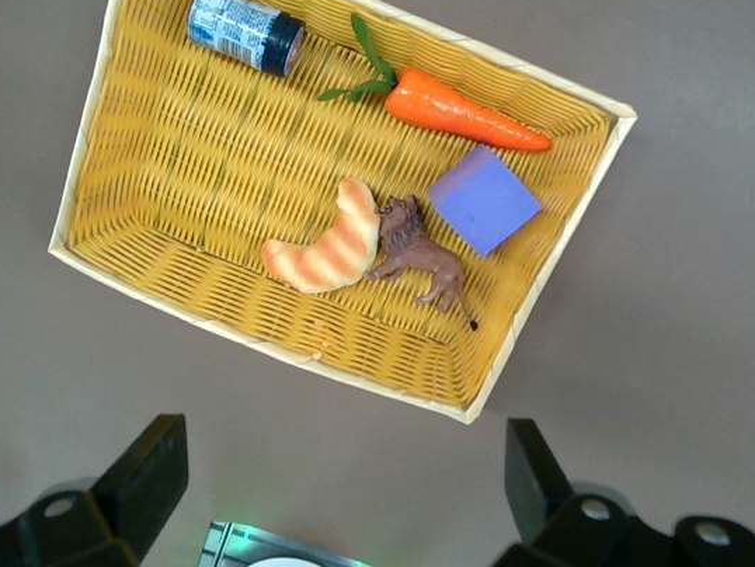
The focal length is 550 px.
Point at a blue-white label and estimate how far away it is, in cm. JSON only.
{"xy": [226, 23], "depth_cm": 40.2}
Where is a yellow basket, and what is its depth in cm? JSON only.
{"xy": [208, 156], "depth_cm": 48.0}
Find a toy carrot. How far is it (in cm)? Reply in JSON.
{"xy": [420, 100], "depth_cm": 42.7}
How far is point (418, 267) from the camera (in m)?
0.466
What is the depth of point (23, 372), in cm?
55.1
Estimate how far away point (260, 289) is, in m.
0.494
